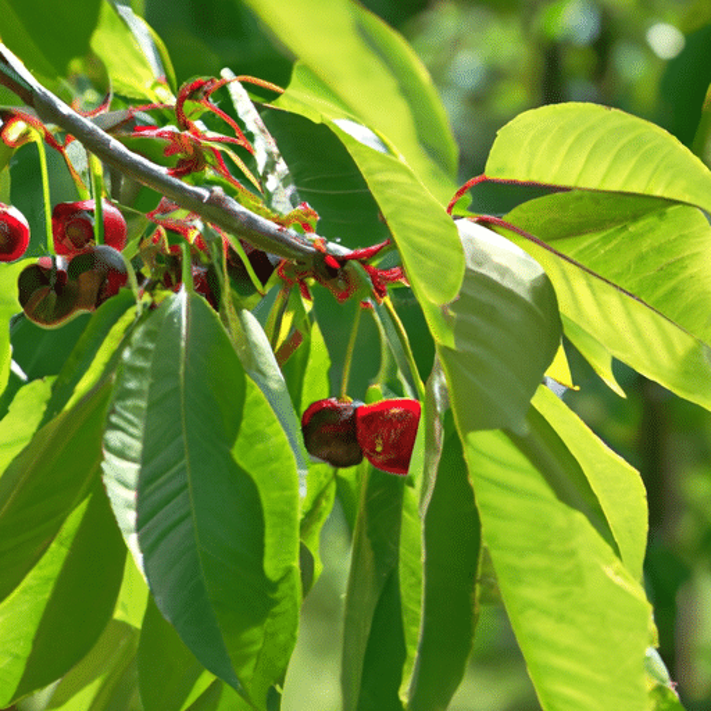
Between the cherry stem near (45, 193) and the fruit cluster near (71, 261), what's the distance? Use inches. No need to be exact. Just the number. 1
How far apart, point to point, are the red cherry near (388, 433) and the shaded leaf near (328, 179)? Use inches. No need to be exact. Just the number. 5
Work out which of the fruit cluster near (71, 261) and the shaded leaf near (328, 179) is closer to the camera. fruit cluster
